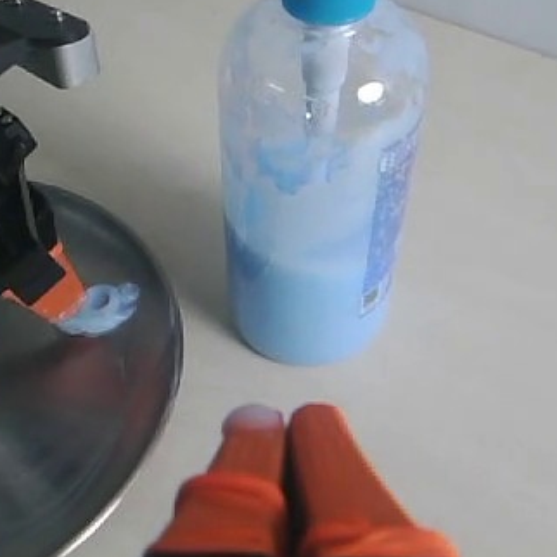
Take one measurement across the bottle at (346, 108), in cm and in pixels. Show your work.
Real size ~ 8.7 cm
Endpoints: (218, 108), (424, 108)
Size in the image = 424 - 218 = 206 px
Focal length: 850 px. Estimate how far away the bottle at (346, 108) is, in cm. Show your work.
Distance from the camera = focal length * real size / size in the image = 850 * 8.7 / 206 = 35.9 cm
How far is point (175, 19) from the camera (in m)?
0.663
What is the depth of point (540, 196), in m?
0.544
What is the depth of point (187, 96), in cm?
60.4
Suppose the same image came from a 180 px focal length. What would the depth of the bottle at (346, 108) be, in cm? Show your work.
Distance from the camera = focal length * real size / size in the image = 180 * 8.7 / 206 = 7.6 cm
